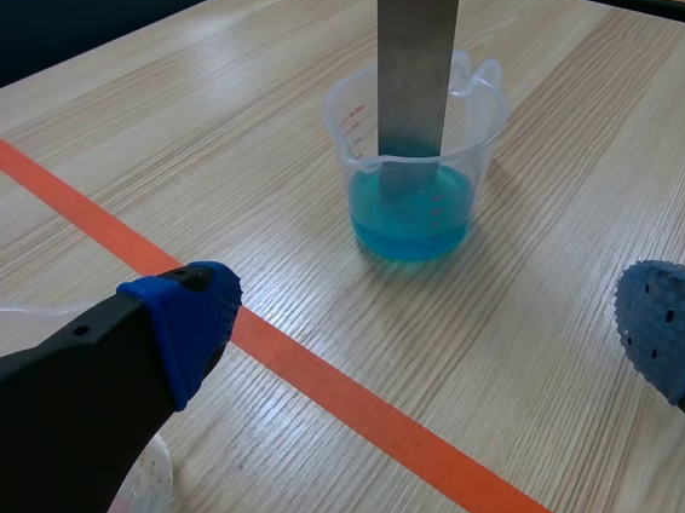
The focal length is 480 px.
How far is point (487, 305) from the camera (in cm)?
26.4
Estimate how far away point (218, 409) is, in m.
0.23
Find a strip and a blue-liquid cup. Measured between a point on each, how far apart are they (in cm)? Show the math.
Strip: at (444, 467), depth ≈ 20.9 cm
Blue-liquid cup: at (413, 201), depth ≈ 24.3 cm
Gap in the image plane ≈ 12.2 cm
Depth gap = 24.3 - 20.9 = 3.4 cm
Straight-line distance = √(gap in the image plane² + depth gap²) = √(12.2² + 3.4²) = 12.7 cm
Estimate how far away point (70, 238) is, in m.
0.30
